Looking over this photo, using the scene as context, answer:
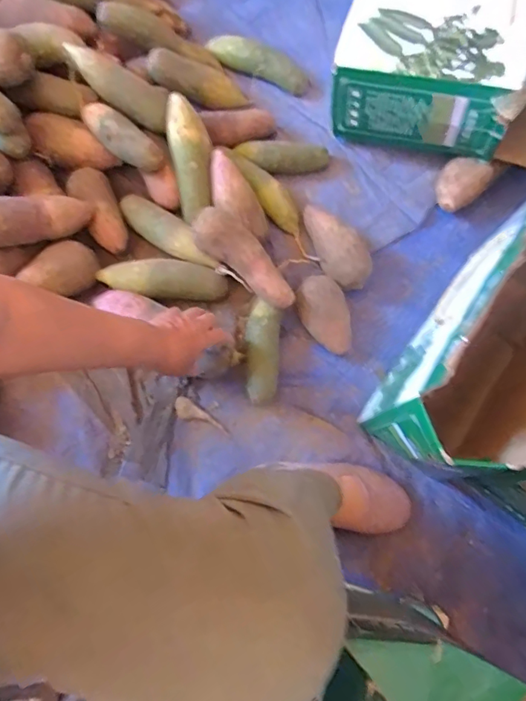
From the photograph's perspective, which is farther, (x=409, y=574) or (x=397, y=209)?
(x=397, y=209)

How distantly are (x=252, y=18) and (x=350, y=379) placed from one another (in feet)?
2.32

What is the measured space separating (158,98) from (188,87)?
80mm

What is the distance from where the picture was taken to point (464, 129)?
2.338 ft

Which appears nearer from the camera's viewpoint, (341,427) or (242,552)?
(242,552)

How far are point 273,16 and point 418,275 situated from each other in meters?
0.58

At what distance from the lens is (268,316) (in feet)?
2.36

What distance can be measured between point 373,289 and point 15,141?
1.929 ft

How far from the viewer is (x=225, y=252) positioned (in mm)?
688

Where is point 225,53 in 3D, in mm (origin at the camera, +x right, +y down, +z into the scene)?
(-65, -523, 848)

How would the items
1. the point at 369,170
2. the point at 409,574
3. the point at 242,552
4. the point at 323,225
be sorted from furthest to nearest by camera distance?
the point at 369,170 > the point at 323,225 > the point at 409,574 > the point at 242,552

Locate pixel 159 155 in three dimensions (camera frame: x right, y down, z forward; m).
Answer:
(-0.162, -0.305, 0.751)

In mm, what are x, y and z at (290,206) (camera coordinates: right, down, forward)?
(45, -236, 788)

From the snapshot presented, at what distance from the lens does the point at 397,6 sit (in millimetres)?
714

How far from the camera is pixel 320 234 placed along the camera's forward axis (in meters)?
0.75

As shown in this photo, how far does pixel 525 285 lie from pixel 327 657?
0.67 m

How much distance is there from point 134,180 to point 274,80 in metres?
0.31

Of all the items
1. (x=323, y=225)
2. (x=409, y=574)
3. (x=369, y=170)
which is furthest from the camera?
(x=369, y=170)

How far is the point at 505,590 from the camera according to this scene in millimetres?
669

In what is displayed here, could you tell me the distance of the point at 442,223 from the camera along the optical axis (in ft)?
2.61

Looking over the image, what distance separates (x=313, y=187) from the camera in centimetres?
81.0

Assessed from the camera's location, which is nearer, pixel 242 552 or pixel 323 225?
pixel 242 552

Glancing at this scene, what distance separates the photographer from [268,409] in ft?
2.36
